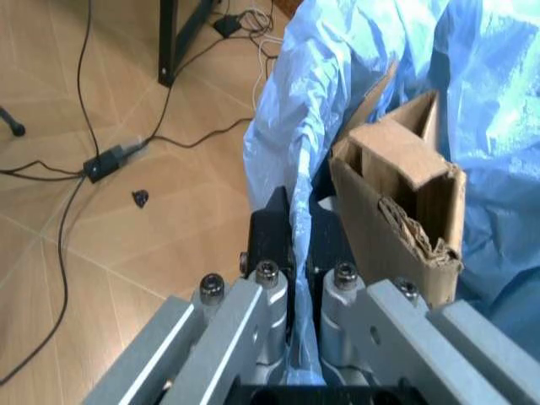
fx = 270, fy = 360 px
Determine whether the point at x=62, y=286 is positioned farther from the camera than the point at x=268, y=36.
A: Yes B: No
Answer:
B
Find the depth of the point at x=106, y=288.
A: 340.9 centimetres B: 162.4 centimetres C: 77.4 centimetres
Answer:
C
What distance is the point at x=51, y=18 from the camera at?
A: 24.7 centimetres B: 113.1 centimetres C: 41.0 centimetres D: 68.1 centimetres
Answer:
B
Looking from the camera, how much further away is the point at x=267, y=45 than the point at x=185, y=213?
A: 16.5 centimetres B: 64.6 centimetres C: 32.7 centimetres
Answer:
B
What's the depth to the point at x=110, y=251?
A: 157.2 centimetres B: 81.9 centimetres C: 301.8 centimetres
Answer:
B
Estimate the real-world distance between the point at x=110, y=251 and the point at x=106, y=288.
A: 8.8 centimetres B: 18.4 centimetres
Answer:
A
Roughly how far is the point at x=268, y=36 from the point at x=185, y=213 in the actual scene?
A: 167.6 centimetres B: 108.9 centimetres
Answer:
B
